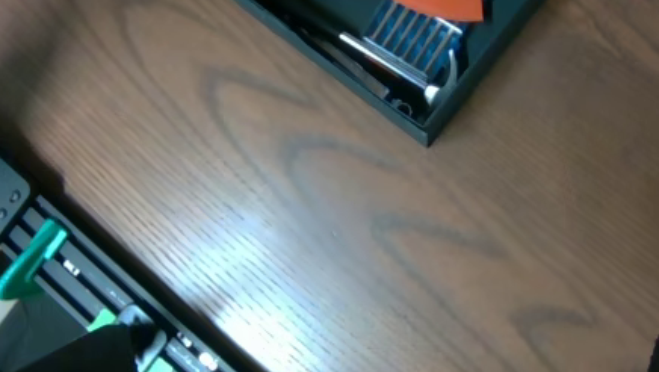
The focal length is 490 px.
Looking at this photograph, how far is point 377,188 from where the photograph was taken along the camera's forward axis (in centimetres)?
40.5

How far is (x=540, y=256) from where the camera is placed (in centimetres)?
37.8

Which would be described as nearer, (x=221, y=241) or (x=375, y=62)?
(x=375, y=62)

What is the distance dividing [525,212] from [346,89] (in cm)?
17.7

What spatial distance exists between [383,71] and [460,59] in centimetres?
6.2

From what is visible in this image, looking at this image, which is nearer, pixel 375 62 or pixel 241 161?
pixel 375 62

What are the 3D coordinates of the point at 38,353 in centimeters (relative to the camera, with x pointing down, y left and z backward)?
(15.0, 26.0, -45.6)

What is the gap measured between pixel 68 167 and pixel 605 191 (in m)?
0.462

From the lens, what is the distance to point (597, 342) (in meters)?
0.366

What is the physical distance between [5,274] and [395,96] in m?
0.351

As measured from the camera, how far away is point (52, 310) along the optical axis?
45.6 centimetres

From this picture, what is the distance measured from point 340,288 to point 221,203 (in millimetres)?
126

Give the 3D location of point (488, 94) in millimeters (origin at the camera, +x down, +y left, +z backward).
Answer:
(-75, -130, -392)

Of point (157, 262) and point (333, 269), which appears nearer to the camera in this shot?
point (333, 269)

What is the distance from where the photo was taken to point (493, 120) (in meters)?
0.390

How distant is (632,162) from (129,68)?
0.434 metres

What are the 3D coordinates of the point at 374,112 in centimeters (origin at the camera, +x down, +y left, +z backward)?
(-6.1, -3.8, -40.9)

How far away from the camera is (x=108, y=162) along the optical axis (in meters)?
0.452

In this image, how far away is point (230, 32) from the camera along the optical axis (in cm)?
43.6

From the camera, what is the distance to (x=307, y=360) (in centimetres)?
40.9

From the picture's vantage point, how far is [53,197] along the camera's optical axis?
18.15 inches
